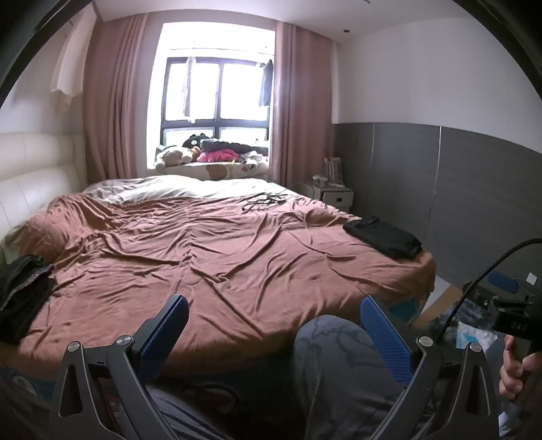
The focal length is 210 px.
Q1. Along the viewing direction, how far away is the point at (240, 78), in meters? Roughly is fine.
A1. 2.01

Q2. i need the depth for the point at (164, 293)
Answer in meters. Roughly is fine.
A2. 0.41

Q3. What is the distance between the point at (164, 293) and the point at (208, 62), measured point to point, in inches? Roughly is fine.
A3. 103

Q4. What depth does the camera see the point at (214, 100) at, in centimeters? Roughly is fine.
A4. 206

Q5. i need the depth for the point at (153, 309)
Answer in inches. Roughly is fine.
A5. 14

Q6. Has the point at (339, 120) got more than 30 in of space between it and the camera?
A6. yes

